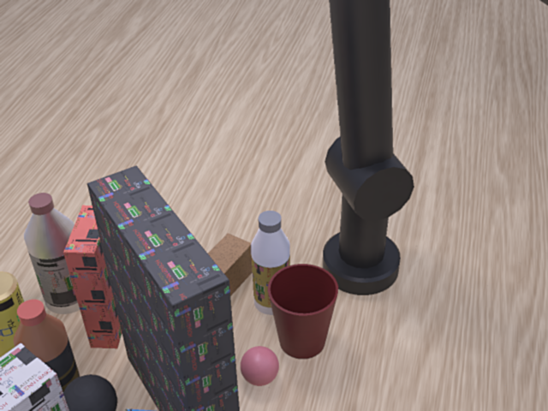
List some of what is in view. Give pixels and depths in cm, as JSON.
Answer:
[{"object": "box", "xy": [92, 282], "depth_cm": 89.9}]

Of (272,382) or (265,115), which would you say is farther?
(265,115)

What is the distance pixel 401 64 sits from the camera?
155.5 centimetres

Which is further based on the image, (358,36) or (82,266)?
(82,266)

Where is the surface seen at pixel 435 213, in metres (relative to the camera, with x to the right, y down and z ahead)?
(0.263, 0.013, 1.185)

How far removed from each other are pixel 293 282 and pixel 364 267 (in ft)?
0.423

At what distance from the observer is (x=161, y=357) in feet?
2.522

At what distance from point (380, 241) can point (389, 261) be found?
0.156 ft

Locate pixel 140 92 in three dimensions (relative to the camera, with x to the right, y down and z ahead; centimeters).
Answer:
(-27.3, -23.2, 148.7)

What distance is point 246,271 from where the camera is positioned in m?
1.067

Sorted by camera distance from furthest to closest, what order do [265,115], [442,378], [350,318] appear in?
[265,115], [350,318], [442,378]

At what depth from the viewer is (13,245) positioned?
1143mm

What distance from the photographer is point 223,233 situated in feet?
3.795

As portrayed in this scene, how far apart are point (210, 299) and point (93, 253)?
25.7cm

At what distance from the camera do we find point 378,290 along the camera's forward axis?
1.045m

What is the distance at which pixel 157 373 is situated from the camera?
2.705ft

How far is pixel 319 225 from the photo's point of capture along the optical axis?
1.167 meters

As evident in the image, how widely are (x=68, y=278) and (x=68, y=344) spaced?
5.37 inches
